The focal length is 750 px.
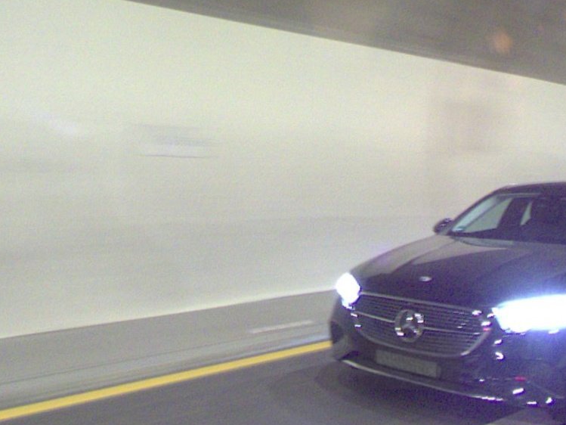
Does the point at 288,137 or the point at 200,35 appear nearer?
the point at 200,35

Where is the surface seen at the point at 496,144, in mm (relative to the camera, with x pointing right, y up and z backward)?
(3418, 1069, -12556)

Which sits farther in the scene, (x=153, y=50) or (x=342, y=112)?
(x=342, y=112)

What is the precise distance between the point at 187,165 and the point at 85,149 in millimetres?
1218

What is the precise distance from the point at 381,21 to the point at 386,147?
165cm

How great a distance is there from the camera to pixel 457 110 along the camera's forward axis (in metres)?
11.6

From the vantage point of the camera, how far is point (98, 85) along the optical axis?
7.03 metres

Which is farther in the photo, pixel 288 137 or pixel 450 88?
pixel 450 88

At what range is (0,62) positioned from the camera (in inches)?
247

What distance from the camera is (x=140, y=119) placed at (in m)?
7.42

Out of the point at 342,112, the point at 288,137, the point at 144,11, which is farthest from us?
the point at 342,112

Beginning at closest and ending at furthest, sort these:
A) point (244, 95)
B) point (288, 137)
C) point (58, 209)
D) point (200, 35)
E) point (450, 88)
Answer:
point (58, 209), point (200, 35), point (244, 95), point (288, 137), point (450, 88)

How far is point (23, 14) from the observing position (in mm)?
6335

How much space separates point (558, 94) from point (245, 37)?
25.0 feet

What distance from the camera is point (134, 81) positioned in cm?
730

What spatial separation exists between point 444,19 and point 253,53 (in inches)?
139

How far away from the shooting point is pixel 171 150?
7.71m

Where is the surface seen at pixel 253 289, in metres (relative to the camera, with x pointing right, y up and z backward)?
(-0.34, -0.80, -8.23)

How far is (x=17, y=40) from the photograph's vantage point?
6359 millimetres

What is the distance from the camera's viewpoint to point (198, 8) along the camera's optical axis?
7656mm

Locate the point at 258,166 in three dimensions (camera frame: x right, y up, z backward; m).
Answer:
(-0.30, 0.50, -8.64)

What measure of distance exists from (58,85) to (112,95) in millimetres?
631

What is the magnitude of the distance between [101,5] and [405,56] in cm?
484
